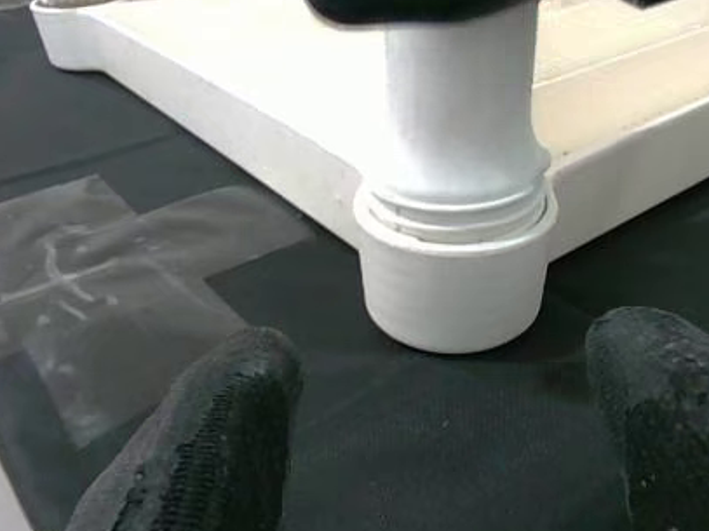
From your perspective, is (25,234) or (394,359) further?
(25,234)

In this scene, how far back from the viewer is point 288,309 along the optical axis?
21.0 centimetres

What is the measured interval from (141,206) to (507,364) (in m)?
0.155

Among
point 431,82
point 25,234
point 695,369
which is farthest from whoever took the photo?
point 25,234

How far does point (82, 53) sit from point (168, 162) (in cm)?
13.1

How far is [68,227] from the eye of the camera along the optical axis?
257 millimetres

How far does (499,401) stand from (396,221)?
5.2cm

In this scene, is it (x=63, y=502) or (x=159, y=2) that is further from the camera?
(x=159, y=2)

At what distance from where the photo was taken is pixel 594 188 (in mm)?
207

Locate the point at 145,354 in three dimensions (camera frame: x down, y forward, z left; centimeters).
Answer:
(2.5, 19.6, 5.7)

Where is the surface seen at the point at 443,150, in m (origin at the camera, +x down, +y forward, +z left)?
(-0.026, 0.157, -0.020)

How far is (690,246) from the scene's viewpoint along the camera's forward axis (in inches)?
8.82

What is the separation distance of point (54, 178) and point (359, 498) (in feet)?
0.666

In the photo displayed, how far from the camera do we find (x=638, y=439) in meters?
0.079

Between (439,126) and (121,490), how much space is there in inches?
4.31

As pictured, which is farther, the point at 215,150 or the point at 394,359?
the point at 215,150

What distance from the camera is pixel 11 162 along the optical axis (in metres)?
0.304

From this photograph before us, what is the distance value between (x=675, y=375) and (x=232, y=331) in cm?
14.7

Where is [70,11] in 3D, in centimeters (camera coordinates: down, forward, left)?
(-13.3, 37.7, 14.8)

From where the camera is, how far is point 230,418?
7.6 cm

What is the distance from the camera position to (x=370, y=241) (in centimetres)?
17.7

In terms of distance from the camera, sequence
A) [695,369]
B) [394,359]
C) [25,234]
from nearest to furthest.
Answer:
[695,369], [394,359], [25,234]

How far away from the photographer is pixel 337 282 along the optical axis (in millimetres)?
219
